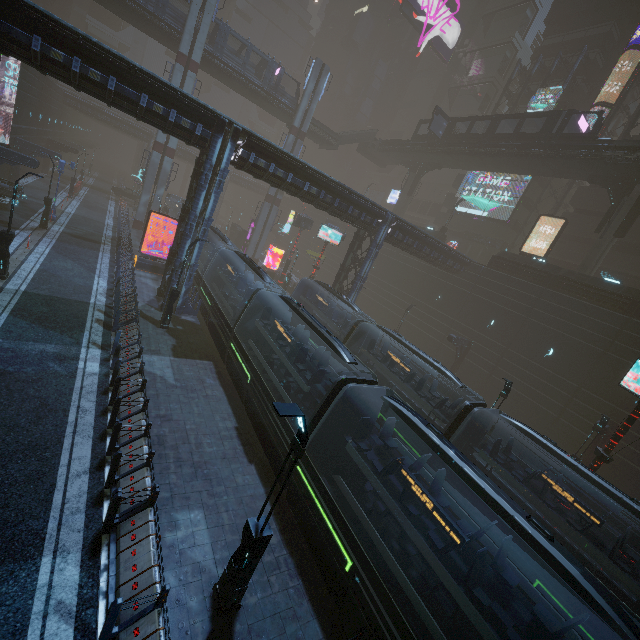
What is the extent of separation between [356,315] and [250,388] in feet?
105

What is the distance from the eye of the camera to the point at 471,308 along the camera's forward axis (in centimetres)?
3262

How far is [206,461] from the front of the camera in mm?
11219

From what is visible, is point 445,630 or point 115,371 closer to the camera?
point 445,630

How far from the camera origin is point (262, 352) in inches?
698

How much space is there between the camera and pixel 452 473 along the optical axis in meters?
13.2

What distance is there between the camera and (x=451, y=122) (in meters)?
39.4

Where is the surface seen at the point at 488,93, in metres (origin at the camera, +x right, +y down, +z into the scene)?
(28.53, -38.35, 54.19)

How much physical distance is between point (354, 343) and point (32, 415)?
15.2 m

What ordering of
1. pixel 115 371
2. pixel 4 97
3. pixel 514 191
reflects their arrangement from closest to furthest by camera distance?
pixel 115 371
pixel 4 97
pixel 514 191

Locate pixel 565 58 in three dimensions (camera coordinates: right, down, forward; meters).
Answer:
(29.56, -31.49, 38.53)

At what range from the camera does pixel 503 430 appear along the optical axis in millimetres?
26531

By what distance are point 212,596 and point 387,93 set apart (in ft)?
297

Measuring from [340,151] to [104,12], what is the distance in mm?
62811

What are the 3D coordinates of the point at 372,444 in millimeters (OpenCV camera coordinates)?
(1716, 4070, 10461)

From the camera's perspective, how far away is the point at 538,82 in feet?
142

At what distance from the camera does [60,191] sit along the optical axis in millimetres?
40188

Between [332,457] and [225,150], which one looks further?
[225,150]

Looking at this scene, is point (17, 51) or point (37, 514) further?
point (17, 51)

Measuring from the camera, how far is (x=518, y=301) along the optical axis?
29.2 m

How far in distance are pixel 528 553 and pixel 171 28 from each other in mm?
49252

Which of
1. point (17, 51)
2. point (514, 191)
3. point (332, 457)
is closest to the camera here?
point (332, 457)

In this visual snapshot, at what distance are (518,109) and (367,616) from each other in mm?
58742
